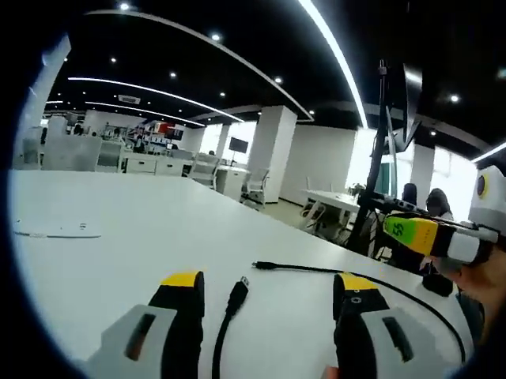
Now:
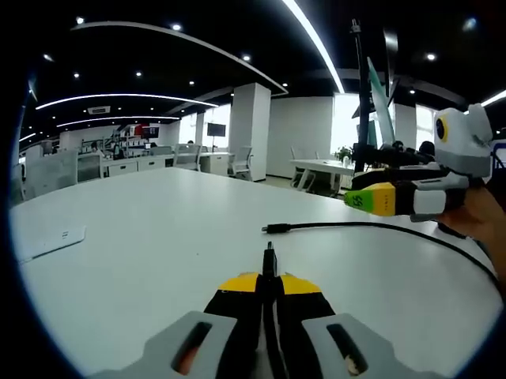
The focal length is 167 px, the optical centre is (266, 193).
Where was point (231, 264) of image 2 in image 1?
[220, 287]
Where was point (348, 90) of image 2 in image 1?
[371, 126]
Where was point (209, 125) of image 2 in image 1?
[233, 139]
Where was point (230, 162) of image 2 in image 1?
[246, 180]
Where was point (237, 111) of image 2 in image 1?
[262, 131]
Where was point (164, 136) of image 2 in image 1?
[187, 141]
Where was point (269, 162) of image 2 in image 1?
[284, 186]
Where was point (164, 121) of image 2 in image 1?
[190, 125]
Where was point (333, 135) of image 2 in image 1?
[350, 169]
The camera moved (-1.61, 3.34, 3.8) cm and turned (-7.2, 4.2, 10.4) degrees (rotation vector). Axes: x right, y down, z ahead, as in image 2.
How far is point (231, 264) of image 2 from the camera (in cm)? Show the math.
In image 1: (220, 287)
Lens distortion: too large to triangulate
Depth ≈ 14.5 cm
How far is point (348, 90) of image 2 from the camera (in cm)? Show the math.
In image 1: (371, 126)
Lens distortion: too large to triangulate
Depth ≈ 342.9 cm
